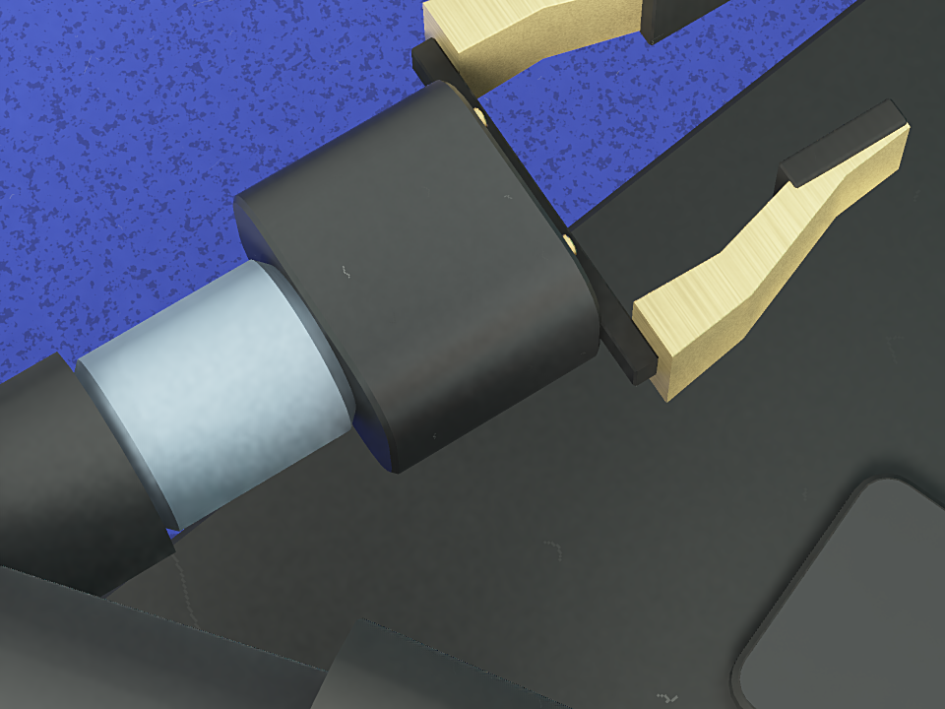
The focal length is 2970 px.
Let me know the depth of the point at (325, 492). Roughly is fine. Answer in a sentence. In camera coordinates, the point at (325, 492) has a depth of 0.79 m.
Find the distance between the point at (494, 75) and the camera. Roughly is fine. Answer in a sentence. The distance from the camera to the point at (494, 75) is 0.65 m.
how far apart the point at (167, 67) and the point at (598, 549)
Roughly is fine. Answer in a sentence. From the point at (167, 67) to the point at (598, 549) it is 0.88 m.
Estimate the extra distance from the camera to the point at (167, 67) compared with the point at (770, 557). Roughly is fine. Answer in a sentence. The depth offset of the point at (167, 67) relative to the point at (770, 557) is 0.83 m.
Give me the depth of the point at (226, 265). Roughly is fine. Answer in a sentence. Looking through the camera, the point at (226, 265) is about 1.59 m away.
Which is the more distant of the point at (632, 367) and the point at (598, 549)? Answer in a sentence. Seen from the camera, of the point at (632, 367) and the point at (598, 549) the further one is the point at (598, 549).
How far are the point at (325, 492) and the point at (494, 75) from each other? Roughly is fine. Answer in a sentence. From the point at (325, 492) to the point at (494, 75) it is 0.18 m.
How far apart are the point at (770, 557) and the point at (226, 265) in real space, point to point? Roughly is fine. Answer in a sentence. Measured in 3D, the distance from the point at (770, 557) to the point at (226, 265) is 0.83 m.
